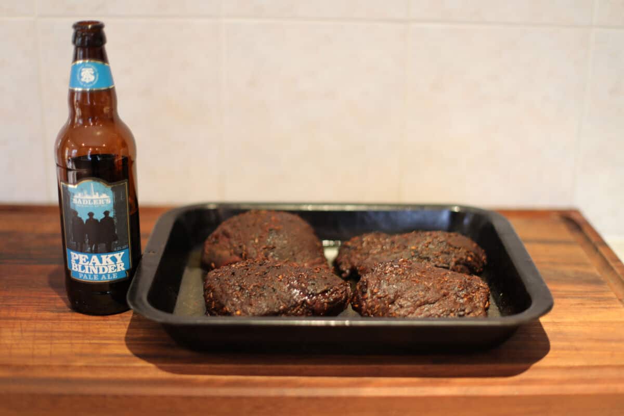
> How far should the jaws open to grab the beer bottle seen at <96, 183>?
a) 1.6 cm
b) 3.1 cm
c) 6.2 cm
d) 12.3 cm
c
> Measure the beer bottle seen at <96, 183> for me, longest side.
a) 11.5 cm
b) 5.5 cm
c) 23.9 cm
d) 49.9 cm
c
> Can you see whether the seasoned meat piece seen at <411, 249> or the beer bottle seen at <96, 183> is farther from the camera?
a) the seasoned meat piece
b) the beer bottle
a
